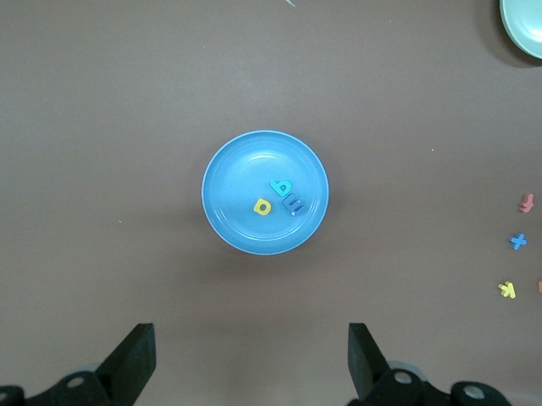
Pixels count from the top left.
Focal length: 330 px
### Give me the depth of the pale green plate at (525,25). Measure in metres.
Roughly 0.505 m from the viewpoint.

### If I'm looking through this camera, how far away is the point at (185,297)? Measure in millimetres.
Depth: 565 mm.

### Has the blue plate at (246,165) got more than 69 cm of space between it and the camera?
No

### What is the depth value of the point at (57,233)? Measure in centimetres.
Maybe 52.8 cm.

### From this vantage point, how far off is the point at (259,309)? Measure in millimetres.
It's 579 mm away.

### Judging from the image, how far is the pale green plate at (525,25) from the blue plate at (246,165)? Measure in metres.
My estimate is 0.484 m.

